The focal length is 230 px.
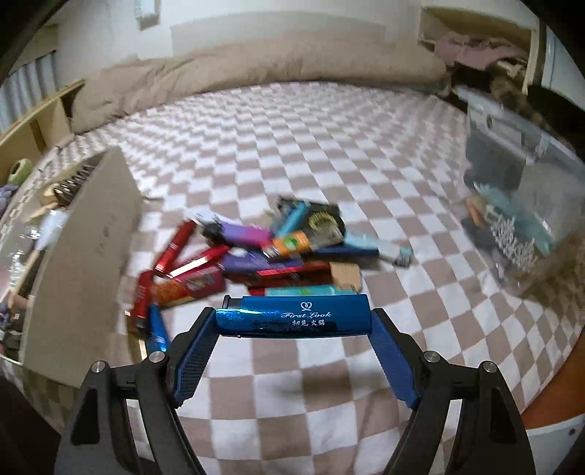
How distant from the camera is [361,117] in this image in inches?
19.96

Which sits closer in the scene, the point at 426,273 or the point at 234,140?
the point at 426,273

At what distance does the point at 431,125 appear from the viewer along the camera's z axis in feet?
1.721

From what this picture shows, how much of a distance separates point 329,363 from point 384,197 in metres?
0.240

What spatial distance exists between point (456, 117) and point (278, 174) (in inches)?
33.88

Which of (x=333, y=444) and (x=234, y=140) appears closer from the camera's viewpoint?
(x=333, y=444)

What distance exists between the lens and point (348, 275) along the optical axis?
0.220 m

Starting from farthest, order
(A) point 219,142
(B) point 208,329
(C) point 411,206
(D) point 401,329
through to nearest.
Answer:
(A) point 219,142, (C) point 411,206, (D) point 401,329, (B) point 208,329

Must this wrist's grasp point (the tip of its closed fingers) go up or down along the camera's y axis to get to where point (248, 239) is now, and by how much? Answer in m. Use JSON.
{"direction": "up", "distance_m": 0.049}

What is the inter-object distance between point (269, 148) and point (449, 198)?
342mm

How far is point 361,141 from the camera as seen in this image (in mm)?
413

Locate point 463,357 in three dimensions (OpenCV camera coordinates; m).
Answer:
(0.162, 0.102, 0.154)

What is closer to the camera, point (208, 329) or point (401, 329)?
point (208, 329)

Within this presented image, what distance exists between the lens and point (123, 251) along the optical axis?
0.239m

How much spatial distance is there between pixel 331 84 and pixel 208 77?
509 mm

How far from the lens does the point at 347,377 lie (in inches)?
6.36

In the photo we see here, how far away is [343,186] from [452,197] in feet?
0.666

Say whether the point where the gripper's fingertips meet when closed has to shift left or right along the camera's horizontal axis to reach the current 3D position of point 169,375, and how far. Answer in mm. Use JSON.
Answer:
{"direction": "left", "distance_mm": 46}

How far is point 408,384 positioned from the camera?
62mm

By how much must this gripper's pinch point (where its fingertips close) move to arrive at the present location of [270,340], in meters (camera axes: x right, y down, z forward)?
(-0.022, 0.041, 0.057)

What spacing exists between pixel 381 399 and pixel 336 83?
1022mm

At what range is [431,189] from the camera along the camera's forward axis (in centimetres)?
32.4

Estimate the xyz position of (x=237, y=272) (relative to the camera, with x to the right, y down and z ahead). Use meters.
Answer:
(-0.056, 0.021, 0.217)

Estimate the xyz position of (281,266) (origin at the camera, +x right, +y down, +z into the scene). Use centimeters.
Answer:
(-1.2, 1.4, 21.4)

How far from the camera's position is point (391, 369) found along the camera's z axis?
80mm

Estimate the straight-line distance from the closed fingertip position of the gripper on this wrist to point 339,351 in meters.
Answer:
0.078

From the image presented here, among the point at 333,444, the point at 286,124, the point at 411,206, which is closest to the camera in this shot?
the point at 333,444
